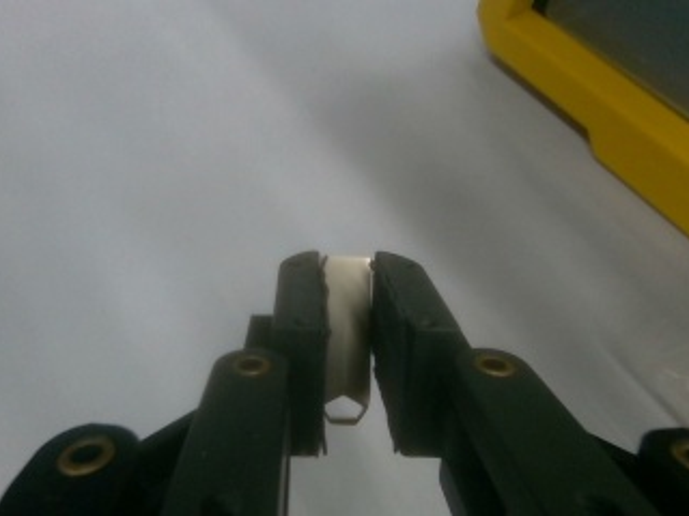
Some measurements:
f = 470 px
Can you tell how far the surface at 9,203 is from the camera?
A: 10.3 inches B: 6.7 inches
B
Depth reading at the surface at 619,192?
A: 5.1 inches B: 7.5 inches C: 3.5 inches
B
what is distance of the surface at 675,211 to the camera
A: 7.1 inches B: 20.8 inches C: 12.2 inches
A
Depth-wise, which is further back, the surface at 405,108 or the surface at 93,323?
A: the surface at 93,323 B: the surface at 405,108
B
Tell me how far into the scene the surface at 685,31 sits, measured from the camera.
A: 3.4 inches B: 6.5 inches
B
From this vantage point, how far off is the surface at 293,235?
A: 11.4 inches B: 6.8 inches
B
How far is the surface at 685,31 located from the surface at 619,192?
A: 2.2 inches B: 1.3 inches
A
